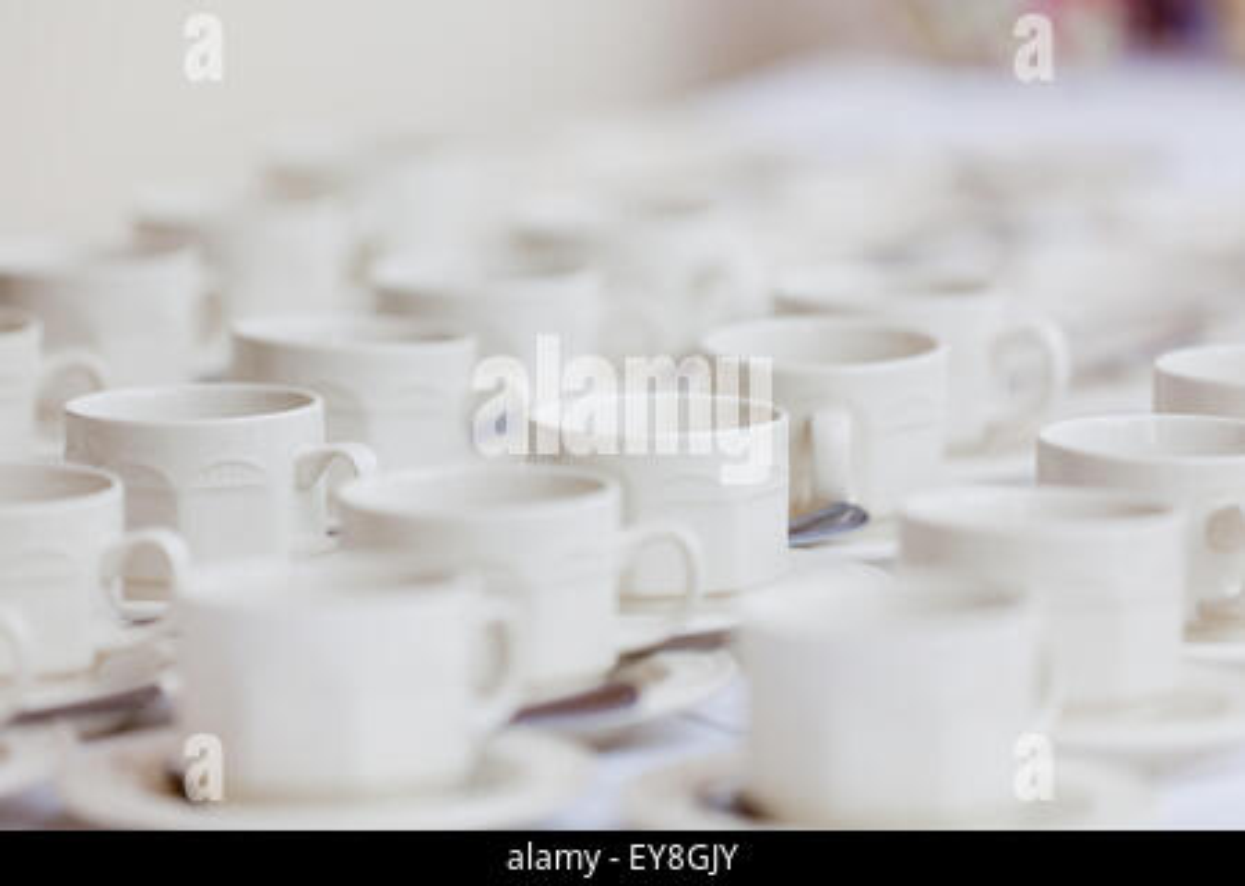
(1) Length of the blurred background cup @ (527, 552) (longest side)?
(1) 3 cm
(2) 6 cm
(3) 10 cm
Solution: (3) 10 cm
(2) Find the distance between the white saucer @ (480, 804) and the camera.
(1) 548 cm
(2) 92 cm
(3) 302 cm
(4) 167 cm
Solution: (2) 92 cm
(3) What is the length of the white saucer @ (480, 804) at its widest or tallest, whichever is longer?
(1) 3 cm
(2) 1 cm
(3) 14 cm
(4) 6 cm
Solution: (3) 14 cm
